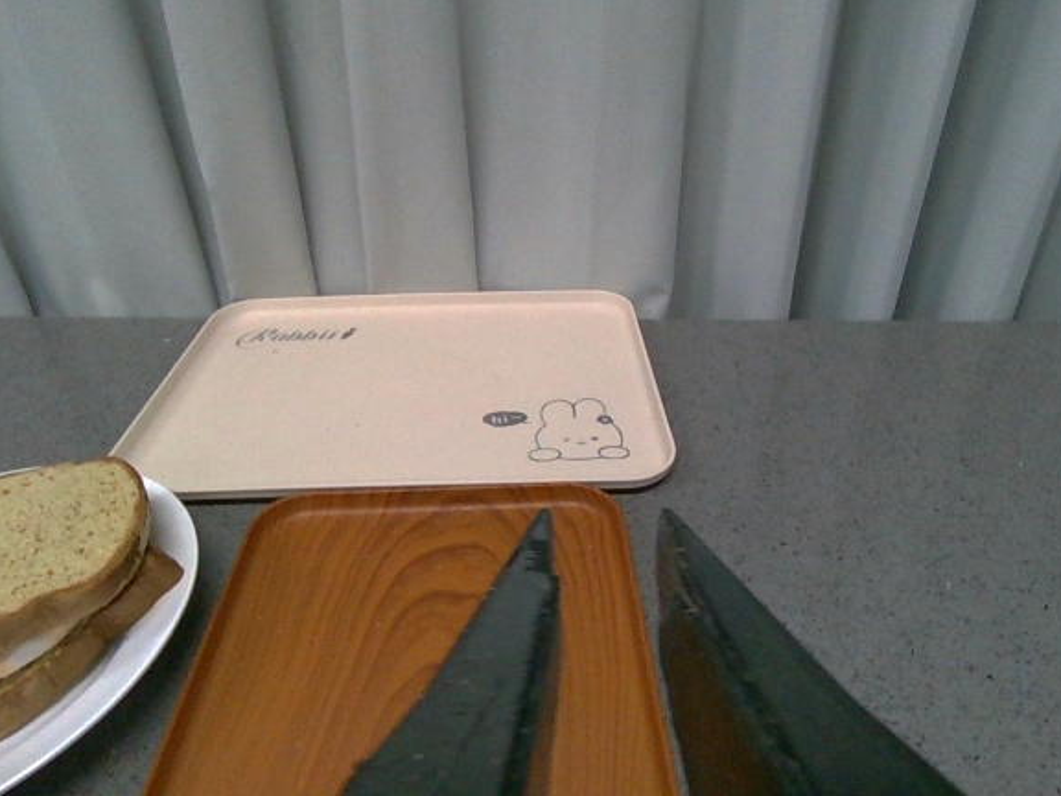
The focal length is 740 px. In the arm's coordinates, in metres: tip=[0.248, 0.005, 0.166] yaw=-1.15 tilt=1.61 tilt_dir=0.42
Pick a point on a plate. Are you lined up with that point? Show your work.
Plate: at (24, 758)
Spot straight below the gripper: below the image
Gap right in the image ≈ -0.209 m
Gap up in the image ≈ 0.098 m
Image right, in the arm's axes = (cos(yaw), sin(yaw)) = (cos(-1.15), sin(-1.15)) = (0.408, -0.913)
Image up, in the arm's axes = (-sin(yaw), cos(yaw)) = (0.913, 0.408)
Move = gap right * image right + gap up * image up = -0.209 * (0.408, -0.913) + 0.098 * (0.913, 0.408) = (0.004, 0.231) m
Goal = tip + move = (0.248, 0.005) + (0.004, 0.231) = (0.252, 0.236) m
Distance to move = sqrt(0.004^2 + 0.231^2) = 0.231 m
Lined up (within 0.02 m)? 0.231 >= 0.02, so no
